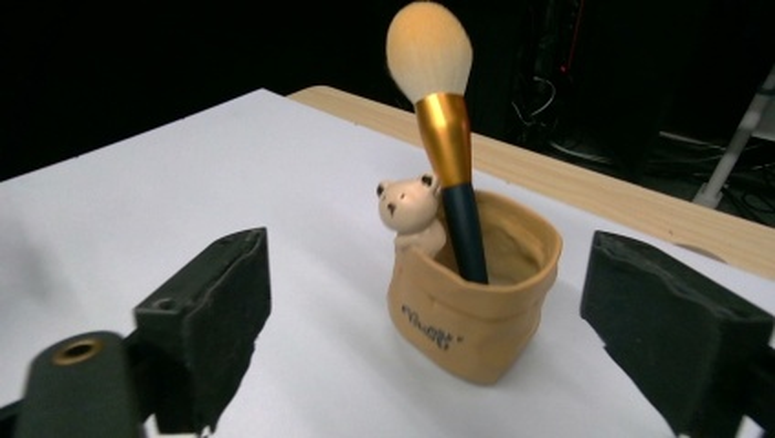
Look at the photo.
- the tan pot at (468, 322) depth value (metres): 0.178
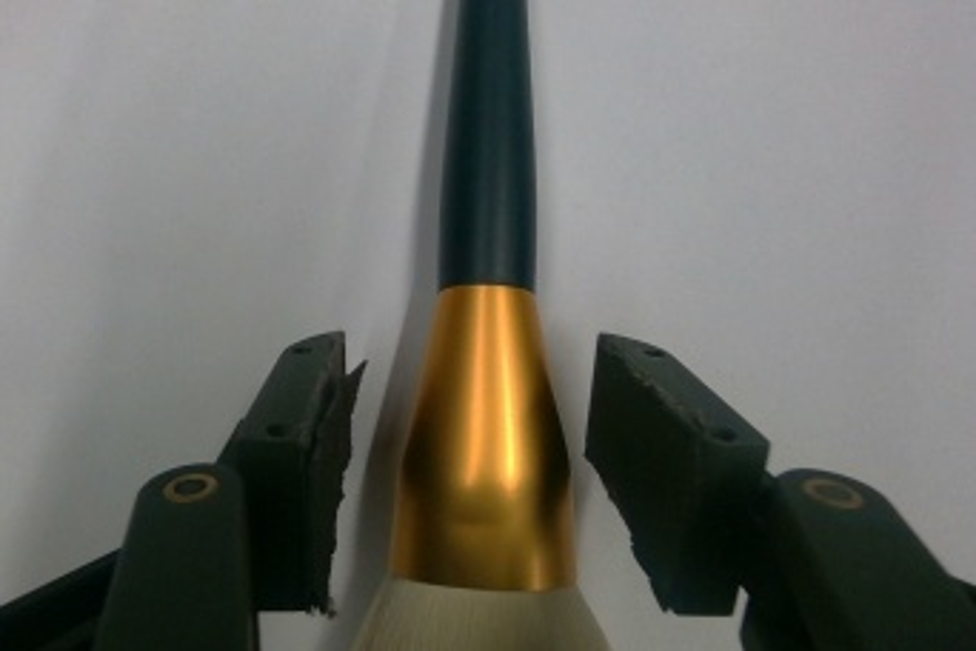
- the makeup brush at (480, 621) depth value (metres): 0.076
